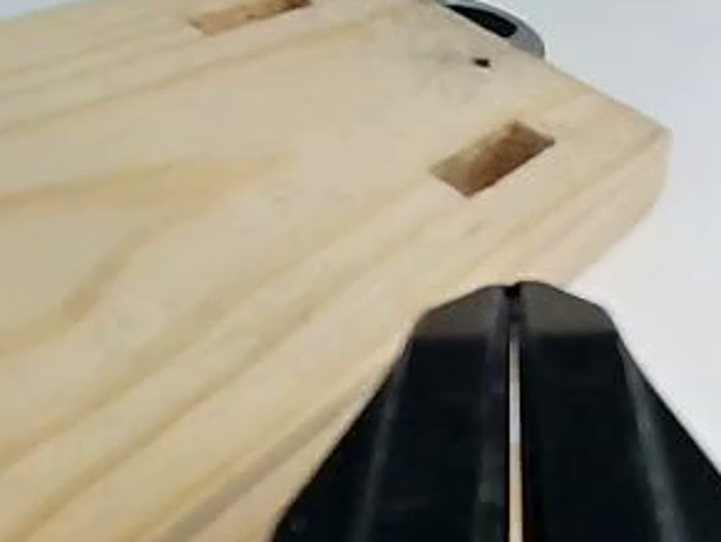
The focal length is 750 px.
**Question:** What depth does the camera see the seat board near (152, 172) at? Measure in inches.
**Answer:** 6.5 inches

**Question:** What depth does the camera see point (63, 229) at? Measure in inches.
**Answer:** 6.0 inches

**Question:** What depth does the camera see point (244, 83) at? Measure in inches.
**Answer:** 7.7 inches

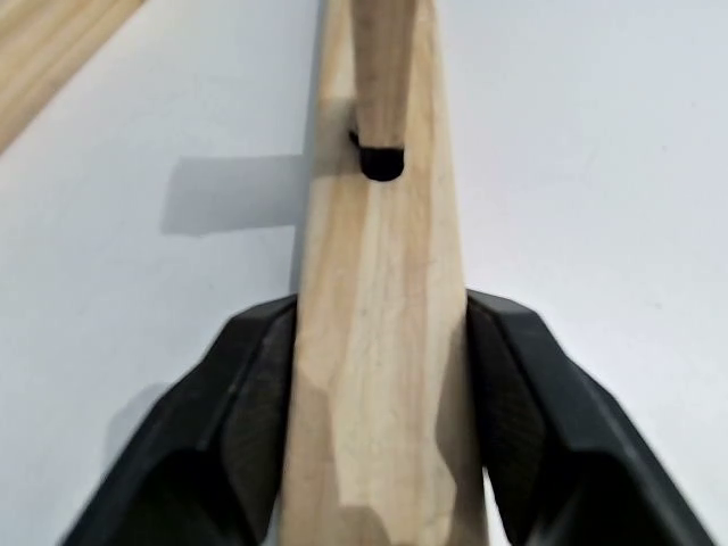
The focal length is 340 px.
**Question:** What depth does the camera see point (440, 296) at? Measure in inches.
**Answer:** 3.4 inches

**Question:** What depth does the camera see the loose leg near (381, 341) at? Measure in inches.
**Answer:** 3.2 inches

**Question:** What depth does the camera see point (107, 414) at? Measure in inches.
**Answer:** 3.3 inches

